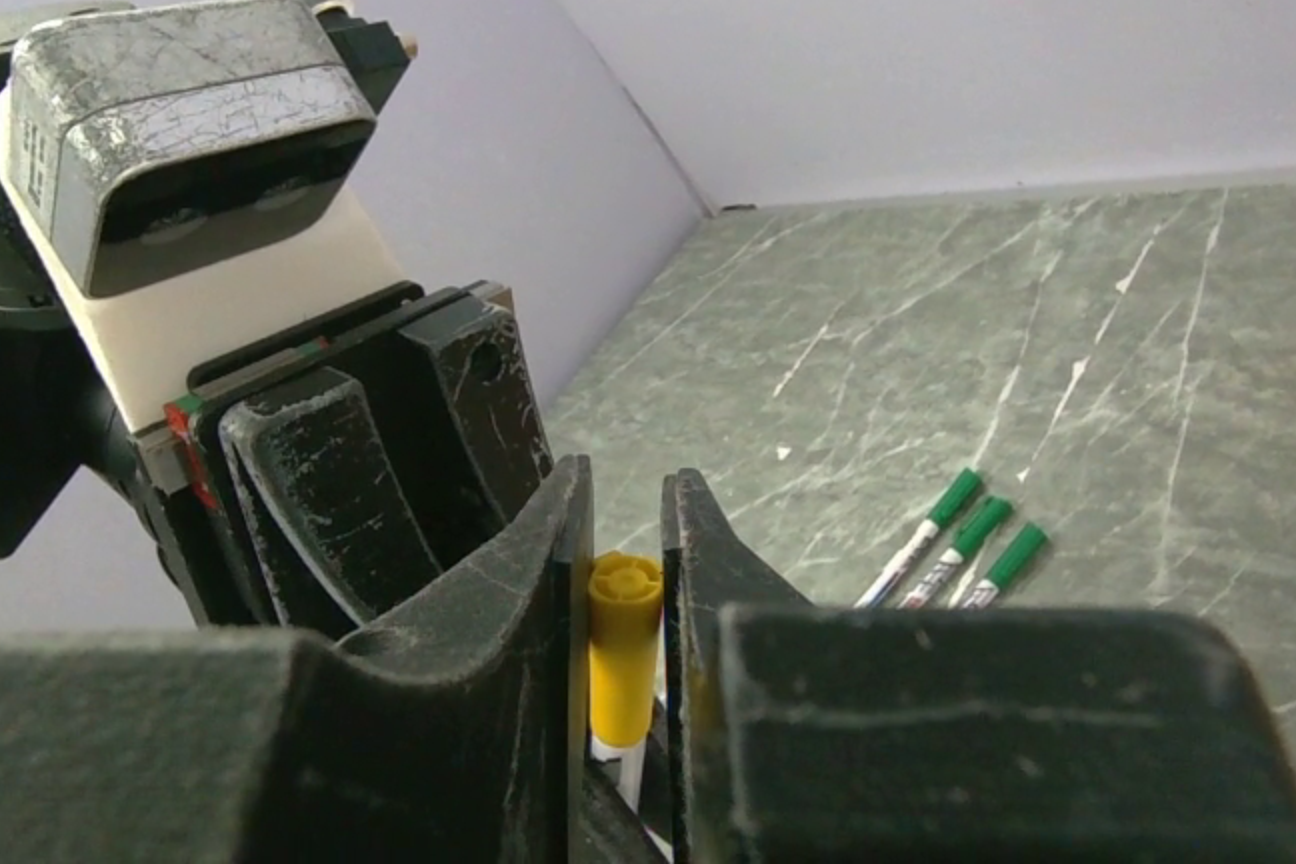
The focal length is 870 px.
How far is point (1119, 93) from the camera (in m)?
0.595
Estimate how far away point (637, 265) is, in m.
0.963
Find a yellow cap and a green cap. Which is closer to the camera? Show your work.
Yellow cap: pixel (623, 589), depth ≈ 12.0 cm
Green cap: pixel (995, 513), depth ≈ 48.6 cm
Comparison: 12.0 < 48.6
Closer to the camera: yellow cap
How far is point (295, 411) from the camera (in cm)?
14.2
